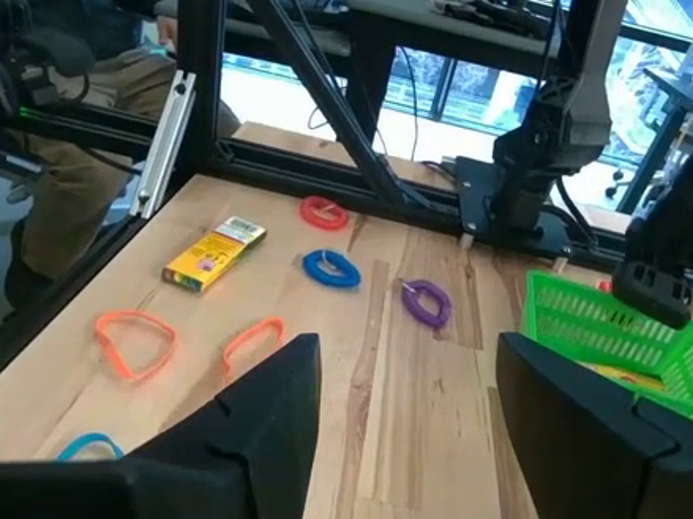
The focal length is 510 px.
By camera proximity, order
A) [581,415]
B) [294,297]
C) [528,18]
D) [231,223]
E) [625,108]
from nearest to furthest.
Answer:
[581,415]
[294,297]
[231,223]
[528,18]
[625,108]

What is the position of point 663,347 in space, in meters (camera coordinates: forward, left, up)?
(0.423, -0.272, -0.076)

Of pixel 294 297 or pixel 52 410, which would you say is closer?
pixel 52 410

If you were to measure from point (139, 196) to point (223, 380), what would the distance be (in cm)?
23.3

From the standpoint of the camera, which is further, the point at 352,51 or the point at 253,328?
the point at 352,51

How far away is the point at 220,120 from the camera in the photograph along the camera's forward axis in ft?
1.846

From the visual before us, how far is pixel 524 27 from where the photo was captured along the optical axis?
966mm

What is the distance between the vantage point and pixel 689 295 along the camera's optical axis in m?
0.382

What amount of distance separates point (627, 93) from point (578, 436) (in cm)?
342.8

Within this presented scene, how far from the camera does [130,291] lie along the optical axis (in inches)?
15.85

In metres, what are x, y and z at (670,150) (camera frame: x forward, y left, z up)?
(2.297, -1.508, 0.508)

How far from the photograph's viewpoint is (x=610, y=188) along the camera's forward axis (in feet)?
9.156

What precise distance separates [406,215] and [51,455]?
1.311ft

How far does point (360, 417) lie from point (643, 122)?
3096 mm

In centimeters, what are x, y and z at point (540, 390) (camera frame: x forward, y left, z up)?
(8.2, -3.2, -2.1)

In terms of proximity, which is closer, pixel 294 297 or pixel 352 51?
pixel 294 297

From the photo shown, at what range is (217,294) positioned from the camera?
0.417 m

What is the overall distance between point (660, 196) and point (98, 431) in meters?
0.445

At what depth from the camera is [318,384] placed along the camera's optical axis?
0.097m

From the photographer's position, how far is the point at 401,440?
13.04 inches

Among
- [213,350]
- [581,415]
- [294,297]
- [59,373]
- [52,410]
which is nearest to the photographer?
[581,415]

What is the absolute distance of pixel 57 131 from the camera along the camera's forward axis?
0.591 m

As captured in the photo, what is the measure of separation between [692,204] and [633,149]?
9.484 feet
